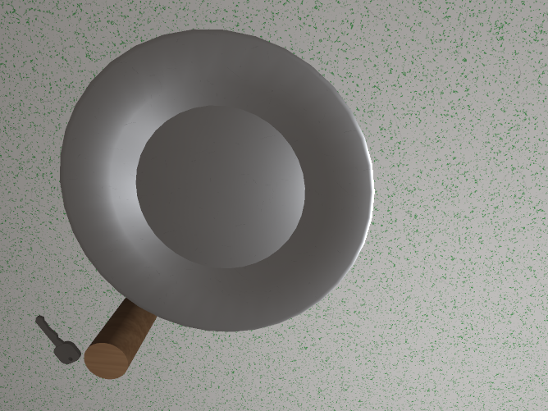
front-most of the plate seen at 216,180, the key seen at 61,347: The plate
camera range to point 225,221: 30.4 cm
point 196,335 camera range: 34.5 cm
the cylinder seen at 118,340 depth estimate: 28.2 cm
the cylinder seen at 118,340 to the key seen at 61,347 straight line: 11.0 cm
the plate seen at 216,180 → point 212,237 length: 4.6 cm
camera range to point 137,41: 26.8 cm
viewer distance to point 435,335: 33.1 cm
